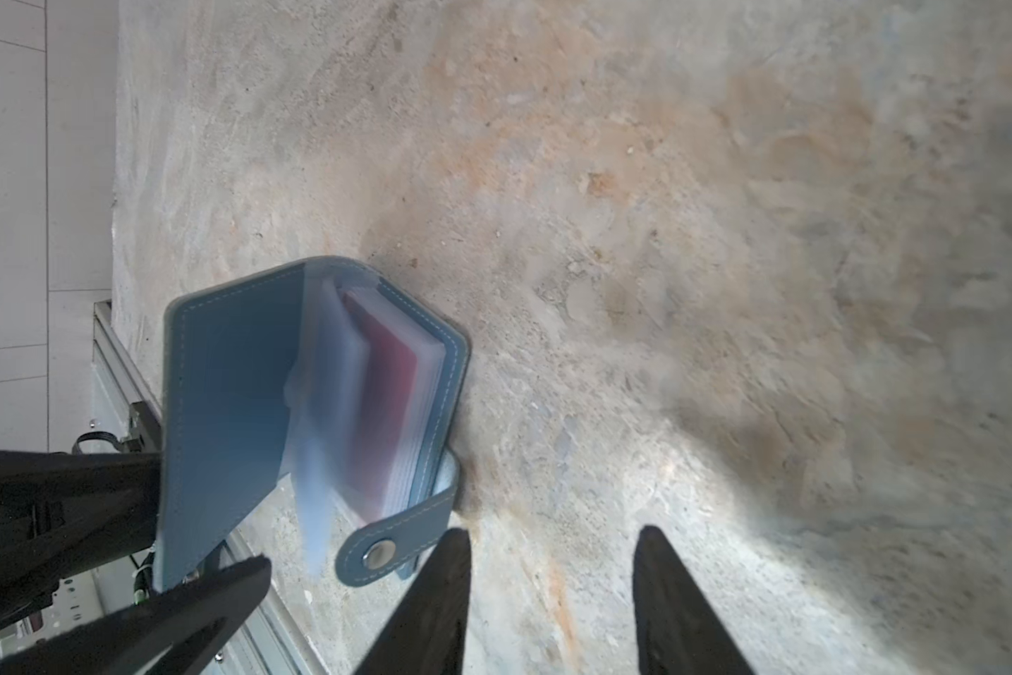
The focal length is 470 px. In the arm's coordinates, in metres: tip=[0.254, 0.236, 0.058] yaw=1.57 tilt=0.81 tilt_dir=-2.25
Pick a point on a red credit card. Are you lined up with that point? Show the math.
Red credit card: pixel (395, 408)
Spot straight below the gripper: (645, 482)
Offset right in the picture ≈ -0.094 m
Offset up in the picture ≈ 0.008 m
Picture right, in the arm's axes = (cos(yaw), sin(yaw)) = (cos(1.57), sin(1.57)) = (0.001, 1.000)
Picture up, in the arm's axes = (-sin(yaw), cos(yaw)) = (-1.000, 0.001)
Move = offset right × picture right + offset up × picture up = -0.094 × (0.001, 1.000) + 0.008 × (-1.000, 0.001) = (-0.008, -0.094) m
Goal = tip + move = (0.254, 0.236) + (-0.008, -0.094) = (0.246, 0.142) m
Length of the move = √((-0.008)² + (-0.094)²) = 0.094 m
Lined up (within 0.02 m)? 0.094 ≥ 0.02, so no
